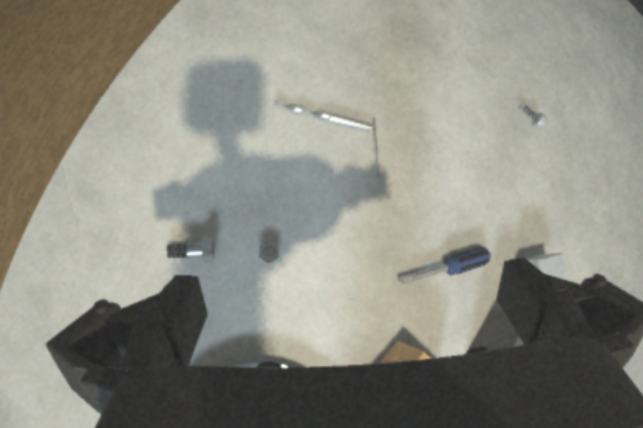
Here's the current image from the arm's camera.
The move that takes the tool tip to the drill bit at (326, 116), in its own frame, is 0 in to the left, 1 in up and 10 in forward.
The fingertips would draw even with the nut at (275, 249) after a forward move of 7 in.
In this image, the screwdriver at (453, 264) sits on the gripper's right.
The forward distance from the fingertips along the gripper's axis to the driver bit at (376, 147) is 10 in.
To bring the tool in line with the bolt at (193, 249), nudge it left.
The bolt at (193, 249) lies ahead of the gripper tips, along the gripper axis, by 6 in.
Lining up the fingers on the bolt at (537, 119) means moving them 9 in to the right and 0 in up.
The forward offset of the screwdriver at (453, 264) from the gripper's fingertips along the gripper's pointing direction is 7 in.
